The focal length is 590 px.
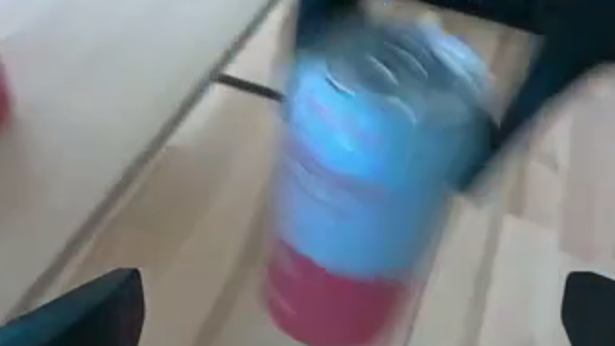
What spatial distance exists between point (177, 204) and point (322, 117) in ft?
1.006

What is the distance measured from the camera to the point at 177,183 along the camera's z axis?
0.474 metres

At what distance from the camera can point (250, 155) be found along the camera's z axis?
0.501m

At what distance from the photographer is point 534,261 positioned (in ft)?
1.474

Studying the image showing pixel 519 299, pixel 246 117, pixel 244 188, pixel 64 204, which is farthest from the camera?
pixel 246 117

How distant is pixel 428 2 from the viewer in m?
0.687

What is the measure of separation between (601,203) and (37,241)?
17.28 inches

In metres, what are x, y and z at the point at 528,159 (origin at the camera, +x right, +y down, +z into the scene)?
(0.196, -0.012, 0.526)

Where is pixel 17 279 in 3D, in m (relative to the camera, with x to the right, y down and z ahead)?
(-0.118, 0.043, 0.236)

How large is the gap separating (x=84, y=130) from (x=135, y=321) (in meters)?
0.217

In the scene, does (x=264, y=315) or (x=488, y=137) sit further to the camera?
(x=264, y=315)

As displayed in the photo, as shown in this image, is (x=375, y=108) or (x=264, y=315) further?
(x=264, y=315)

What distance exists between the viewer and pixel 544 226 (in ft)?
1.554

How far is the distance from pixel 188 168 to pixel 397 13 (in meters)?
0.322

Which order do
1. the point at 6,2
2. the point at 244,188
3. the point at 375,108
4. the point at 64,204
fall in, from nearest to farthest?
the point at 375,108 → the point at 64,204 → the point at 6,2 → the point at 244,188

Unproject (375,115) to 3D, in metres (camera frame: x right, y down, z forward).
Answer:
(0.019, -0.016, 0.165)

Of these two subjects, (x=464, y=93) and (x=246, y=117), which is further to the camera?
(x=246, y=117)

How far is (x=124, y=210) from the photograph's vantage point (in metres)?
0.450

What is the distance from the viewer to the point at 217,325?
1.283 ft

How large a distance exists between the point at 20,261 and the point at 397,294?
0.155m

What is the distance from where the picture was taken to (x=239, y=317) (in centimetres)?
39.5

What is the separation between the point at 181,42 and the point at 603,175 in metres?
0.382

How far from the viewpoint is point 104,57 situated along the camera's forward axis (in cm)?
33.8
